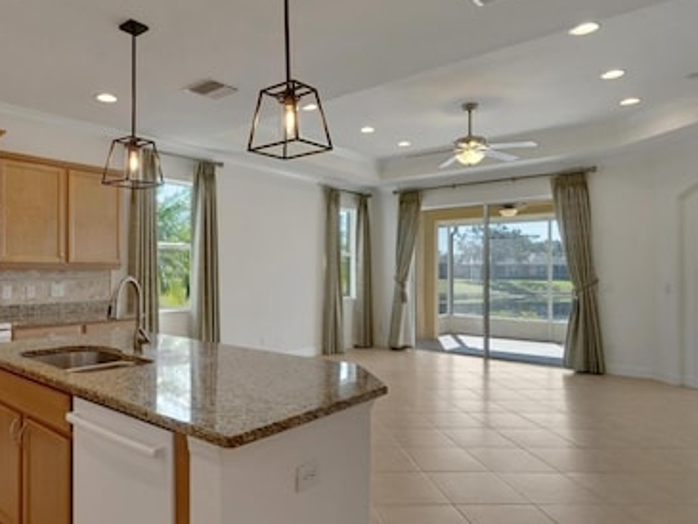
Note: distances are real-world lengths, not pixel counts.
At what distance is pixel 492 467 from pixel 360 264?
18.2ft

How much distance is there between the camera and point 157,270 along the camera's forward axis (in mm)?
5266

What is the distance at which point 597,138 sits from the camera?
22.3 feet

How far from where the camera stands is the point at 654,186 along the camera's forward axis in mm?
6961

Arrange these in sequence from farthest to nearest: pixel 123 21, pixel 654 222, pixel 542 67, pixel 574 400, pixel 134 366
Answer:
1. pixel 654 222
2. pixel 574 400
3. pixel 542 67
4. pixel 123 21
5. pixel 134 366

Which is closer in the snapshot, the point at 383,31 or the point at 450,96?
the point at 383,31

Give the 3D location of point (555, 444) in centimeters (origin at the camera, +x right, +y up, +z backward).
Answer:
(151, -140, -429)

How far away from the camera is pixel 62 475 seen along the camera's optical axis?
1840 mm

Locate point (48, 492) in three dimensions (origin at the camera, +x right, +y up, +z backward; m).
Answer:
(-1.22, -0.94, -1.91)

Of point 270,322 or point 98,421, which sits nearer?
point 98,421

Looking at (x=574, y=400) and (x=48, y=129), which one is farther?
(x=574, y=400)

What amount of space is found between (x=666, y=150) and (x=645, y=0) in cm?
425

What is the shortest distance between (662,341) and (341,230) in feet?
14.7

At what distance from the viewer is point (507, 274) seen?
27.5ft

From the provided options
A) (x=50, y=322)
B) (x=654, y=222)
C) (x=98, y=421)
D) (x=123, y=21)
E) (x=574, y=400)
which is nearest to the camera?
(x=98, y=421)

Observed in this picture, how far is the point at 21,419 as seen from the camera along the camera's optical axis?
80.5 inches

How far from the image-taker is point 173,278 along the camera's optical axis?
580 cm

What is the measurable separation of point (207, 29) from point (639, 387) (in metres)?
5.98

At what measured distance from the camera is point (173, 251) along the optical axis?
5.82m

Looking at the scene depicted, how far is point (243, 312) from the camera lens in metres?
6.72

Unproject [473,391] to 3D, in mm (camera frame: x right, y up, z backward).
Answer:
(1290, -1422, -6004)

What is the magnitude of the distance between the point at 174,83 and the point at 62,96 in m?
1.05

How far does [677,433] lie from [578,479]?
1.62 m
